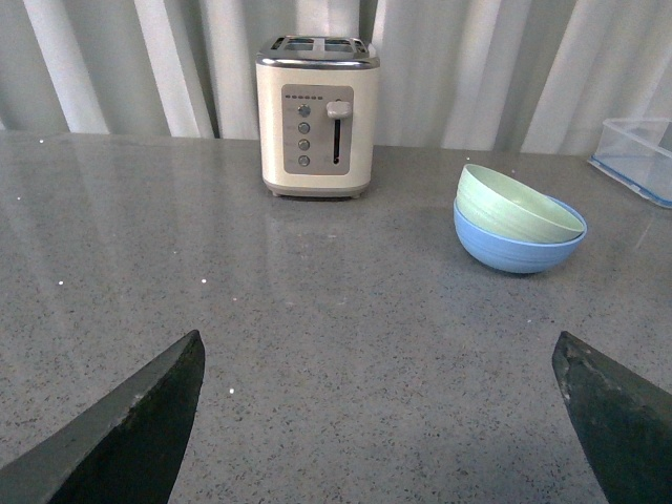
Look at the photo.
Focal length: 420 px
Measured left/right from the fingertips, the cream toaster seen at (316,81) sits 3.0 centimeters to the left.
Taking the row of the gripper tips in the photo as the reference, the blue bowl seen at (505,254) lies above it.
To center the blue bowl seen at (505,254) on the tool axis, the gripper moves 15.9 centimeters to the right and 13.4 centimeters down.
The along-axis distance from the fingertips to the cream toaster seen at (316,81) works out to 44.3 centimeters.
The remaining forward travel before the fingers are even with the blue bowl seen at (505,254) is 28.1 centimeters.
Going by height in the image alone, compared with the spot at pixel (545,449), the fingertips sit higher.
